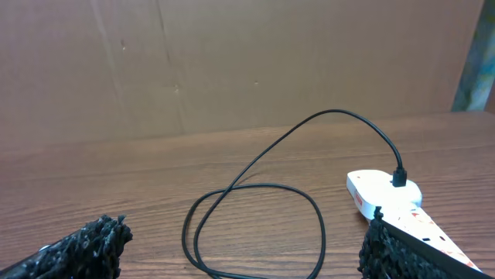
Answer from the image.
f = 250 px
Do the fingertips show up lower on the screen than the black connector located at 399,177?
Yes.

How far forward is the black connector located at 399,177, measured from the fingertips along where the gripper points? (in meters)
Close to 0.174m.

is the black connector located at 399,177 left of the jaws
No

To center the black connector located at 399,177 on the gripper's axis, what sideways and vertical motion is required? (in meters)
You'd move 0.178m right and 0.091m down.

